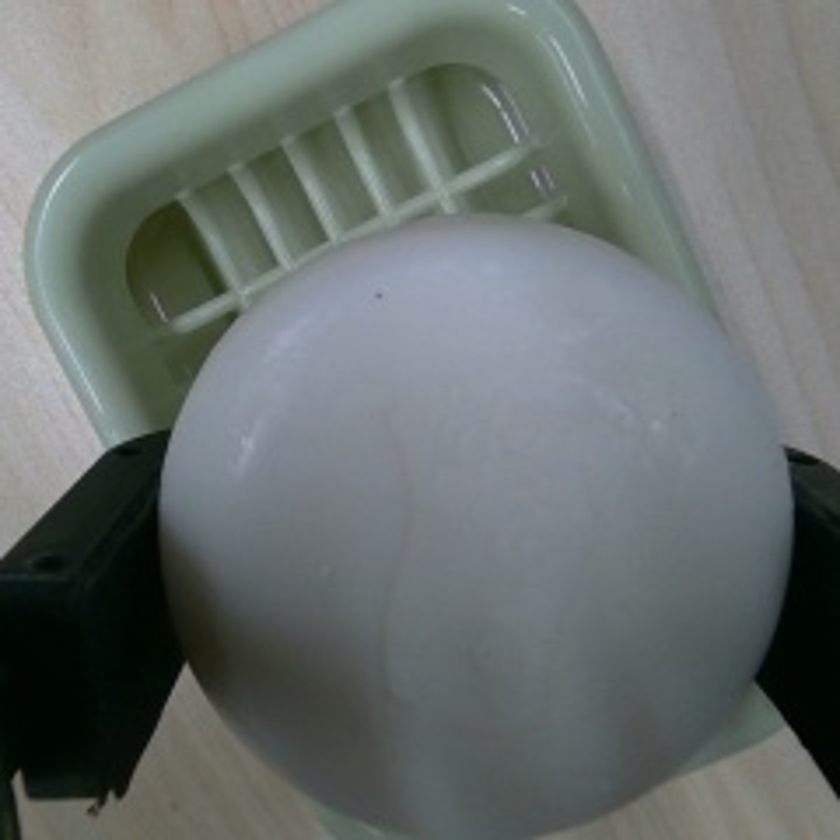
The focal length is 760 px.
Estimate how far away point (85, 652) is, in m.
0.07
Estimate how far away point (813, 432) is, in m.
0.14
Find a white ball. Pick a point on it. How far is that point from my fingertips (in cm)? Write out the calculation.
Where the fingertips would meet: pixel (437, 464), depth ≈ 11.2 cm
White ball: pixel (477, 484), depth ≈ 6.7 cm
Forward = object depth - fingertip depth = 6.7 - 11.2 = -4.5 cm
Right of the fingertips ≈ 0.0 cm
Down from the fingertips ≈ -0.1 cm
Total distance = sqrt(forward^2 + right^2 + down^2) = sqrt((-4.5)^2 + 0.0^2 + (-0.1)^2) = 4.5 cm
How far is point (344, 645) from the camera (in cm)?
7.0
